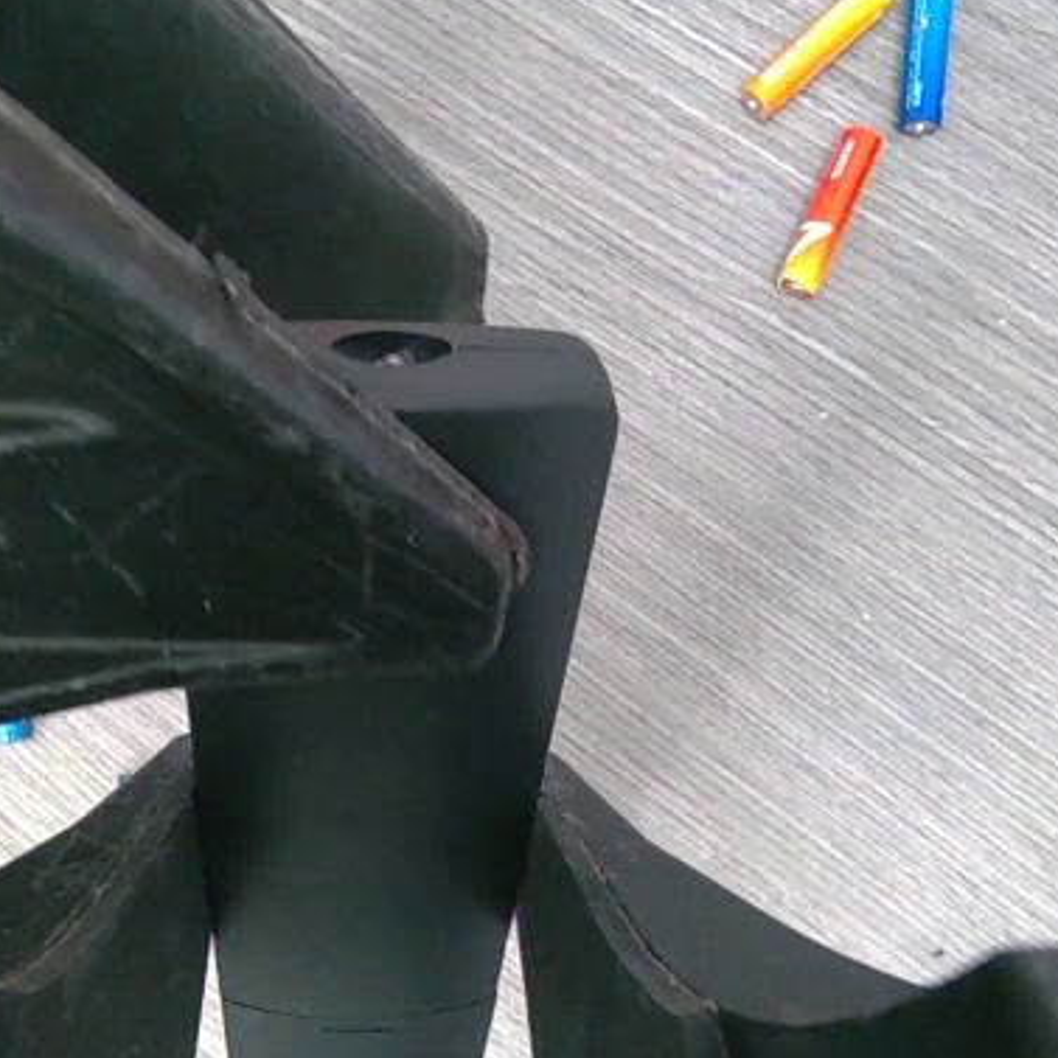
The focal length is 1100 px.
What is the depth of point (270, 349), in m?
0.075
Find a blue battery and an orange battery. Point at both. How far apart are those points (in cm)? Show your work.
Blue battery: pixel (927, 102), depth ≈ 27.3 cm
Orange battery: pixel (860, 152), depth ≈ 27.5 cm
Difference across the image ≈ 2.0 cm
Depth difference = 27.5 − 27.3 = 0.2 cm
Distance = √(difference across the image² + depth difference²) = √(2.0² + 0.2²) = 2.0 cm
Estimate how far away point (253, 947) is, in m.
0.128
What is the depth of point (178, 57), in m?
0.110
